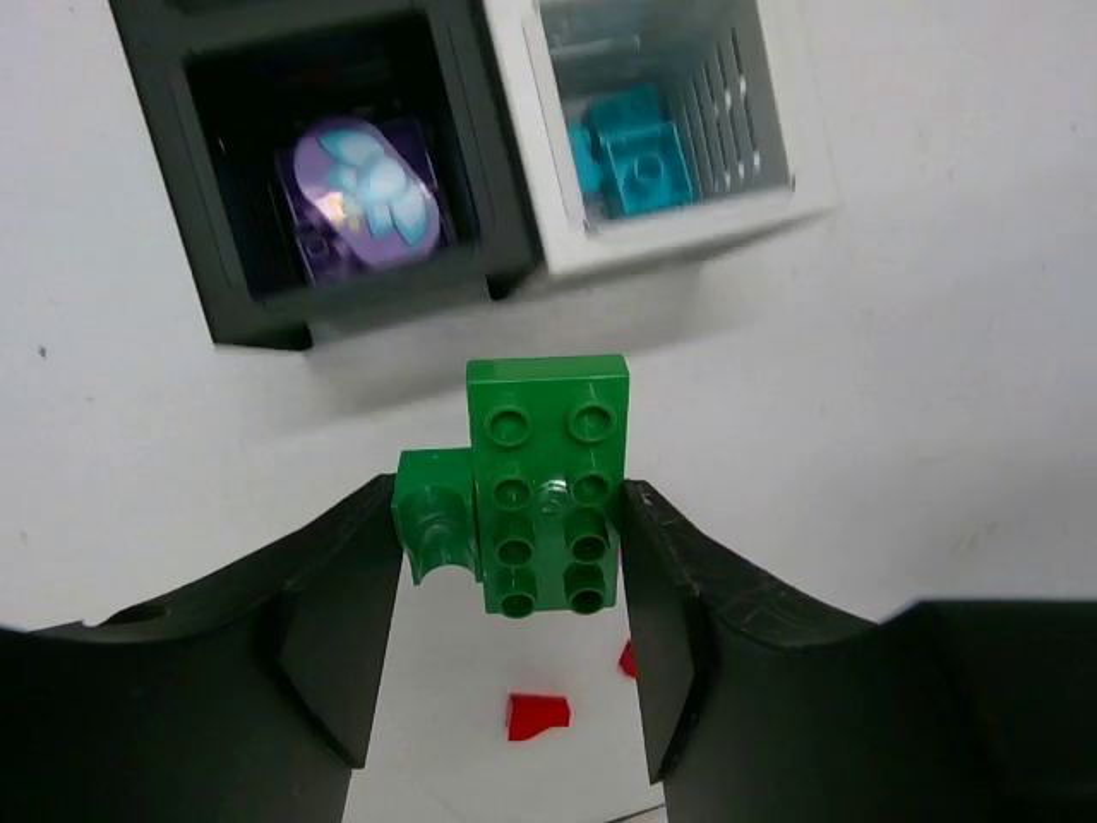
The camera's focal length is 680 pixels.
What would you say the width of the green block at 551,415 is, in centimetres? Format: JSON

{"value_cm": 3.0}

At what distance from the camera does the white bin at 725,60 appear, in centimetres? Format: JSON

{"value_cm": 25.1}

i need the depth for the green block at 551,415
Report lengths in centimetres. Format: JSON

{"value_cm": 13.1}

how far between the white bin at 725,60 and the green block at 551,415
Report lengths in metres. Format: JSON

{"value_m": 0.192}

